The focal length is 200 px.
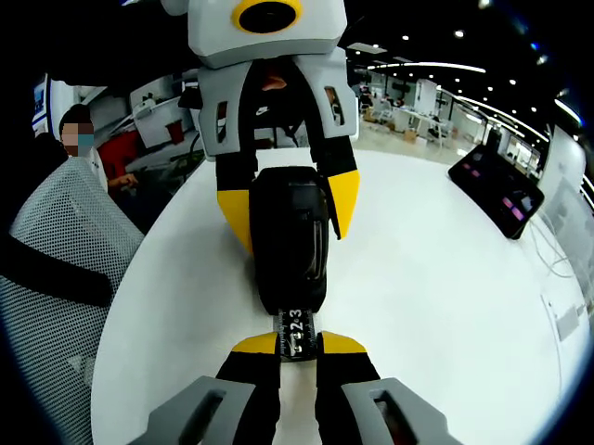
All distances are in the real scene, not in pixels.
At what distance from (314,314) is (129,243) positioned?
0.245 m

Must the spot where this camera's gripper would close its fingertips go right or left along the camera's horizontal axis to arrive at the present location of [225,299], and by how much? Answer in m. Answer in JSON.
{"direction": "left", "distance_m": 0.064}

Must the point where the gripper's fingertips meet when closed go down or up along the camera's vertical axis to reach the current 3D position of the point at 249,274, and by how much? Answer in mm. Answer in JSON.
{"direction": "up", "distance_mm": 28}

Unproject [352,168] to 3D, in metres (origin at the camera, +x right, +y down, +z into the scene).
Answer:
(0.033, -0.042, 0.113)

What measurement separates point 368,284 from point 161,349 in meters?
0.181

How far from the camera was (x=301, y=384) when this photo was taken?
0.101 meters

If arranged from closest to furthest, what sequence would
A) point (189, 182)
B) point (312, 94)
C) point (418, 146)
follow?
point (312, 94) < point (189, 182) < point (418, 146)

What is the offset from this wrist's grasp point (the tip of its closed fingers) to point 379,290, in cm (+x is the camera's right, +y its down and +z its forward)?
(6.3, -1.7, 2.6)

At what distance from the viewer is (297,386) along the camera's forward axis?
0.326 feet

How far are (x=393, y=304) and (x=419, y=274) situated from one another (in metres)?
0.046

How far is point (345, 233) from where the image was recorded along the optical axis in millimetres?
134

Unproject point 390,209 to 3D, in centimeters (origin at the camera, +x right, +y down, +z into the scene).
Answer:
(11.9, -3.5, 23.7)

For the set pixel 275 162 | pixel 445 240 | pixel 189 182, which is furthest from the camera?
pixel 275 162

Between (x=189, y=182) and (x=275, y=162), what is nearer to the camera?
(x=189, y=182)

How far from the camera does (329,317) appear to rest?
136mm

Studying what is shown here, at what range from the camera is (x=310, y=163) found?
1.156ft

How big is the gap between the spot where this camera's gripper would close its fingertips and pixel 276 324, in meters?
0.021

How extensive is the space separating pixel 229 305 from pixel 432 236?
0.231 metres

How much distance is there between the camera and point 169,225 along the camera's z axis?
0.721 feet

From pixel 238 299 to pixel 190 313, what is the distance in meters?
0.044

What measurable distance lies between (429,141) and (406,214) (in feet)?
14.390

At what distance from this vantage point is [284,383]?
0.101 meters

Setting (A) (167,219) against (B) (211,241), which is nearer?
(B) (211,241)

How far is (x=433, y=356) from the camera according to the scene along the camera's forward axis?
10.3 centimetres

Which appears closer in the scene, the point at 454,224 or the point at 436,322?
the point at 436,322

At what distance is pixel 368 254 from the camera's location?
181 millimetres

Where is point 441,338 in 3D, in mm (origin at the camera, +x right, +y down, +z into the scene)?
(116, 83, 113)
